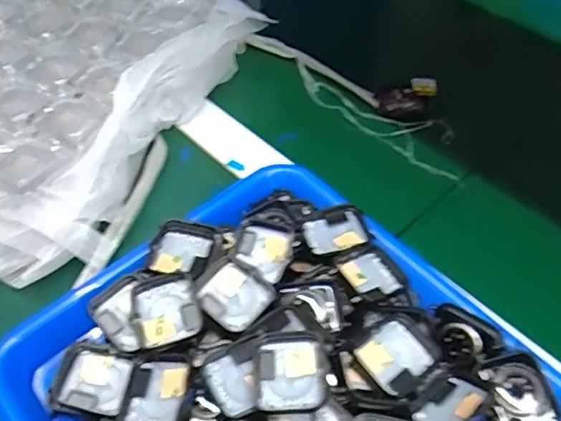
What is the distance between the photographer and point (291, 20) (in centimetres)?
115.8

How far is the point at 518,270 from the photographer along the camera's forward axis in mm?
431

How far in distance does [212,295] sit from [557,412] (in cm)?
19.8

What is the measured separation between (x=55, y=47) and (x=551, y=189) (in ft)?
1.537

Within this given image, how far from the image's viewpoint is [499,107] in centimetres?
52.5

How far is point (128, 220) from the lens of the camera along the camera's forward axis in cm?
41.1

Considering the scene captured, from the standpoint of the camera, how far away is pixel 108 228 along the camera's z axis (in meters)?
0.397

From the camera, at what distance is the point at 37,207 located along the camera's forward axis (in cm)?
36.9

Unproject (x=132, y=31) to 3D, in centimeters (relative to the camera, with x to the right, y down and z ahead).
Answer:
(-12.7, -15.4, 47.9)

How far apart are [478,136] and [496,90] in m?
0.045

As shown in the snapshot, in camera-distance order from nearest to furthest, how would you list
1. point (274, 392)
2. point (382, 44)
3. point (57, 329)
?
point (274, 392), point (57, 329), point (382, 44)

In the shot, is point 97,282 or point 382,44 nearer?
point 97,282

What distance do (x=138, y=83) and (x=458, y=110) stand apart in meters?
0.300

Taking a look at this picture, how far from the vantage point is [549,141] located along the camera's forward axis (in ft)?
1.713

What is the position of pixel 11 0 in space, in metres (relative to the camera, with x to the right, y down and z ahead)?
(-0.256, -0.200, 0.531)

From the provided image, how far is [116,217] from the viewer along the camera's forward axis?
403 millimetres

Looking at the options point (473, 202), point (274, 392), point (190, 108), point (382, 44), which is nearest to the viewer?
point (274, 392)

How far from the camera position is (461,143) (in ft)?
1.767

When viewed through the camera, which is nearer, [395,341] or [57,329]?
[395,341]

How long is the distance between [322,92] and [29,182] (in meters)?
0.267

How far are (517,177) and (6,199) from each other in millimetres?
440

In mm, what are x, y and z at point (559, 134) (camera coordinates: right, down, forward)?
(259, -70, 518)

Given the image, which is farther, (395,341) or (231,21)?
(231,21)
